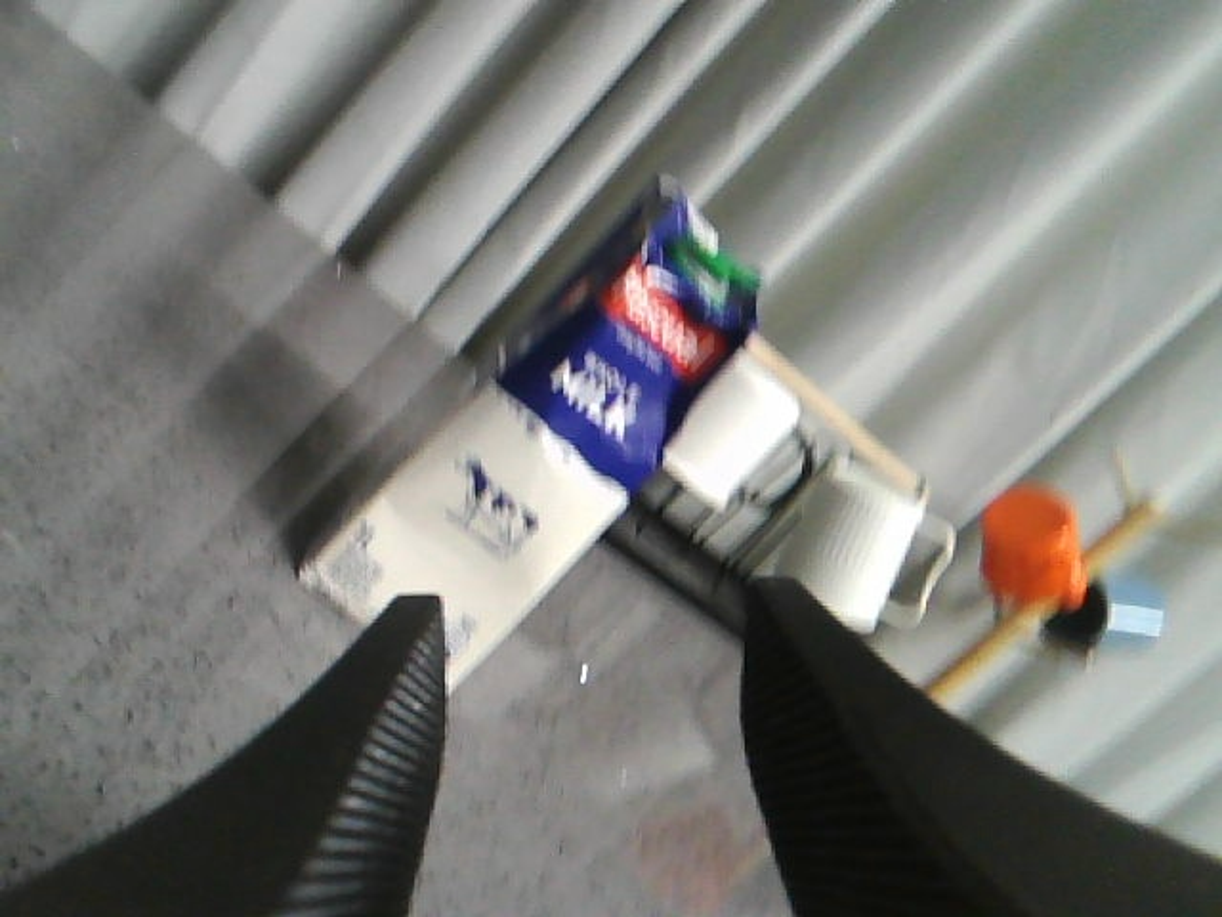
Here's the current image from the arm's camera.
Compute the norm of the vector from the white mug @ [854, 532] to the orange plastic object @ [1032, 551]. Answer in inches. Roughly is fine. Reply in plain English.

approx 7 in

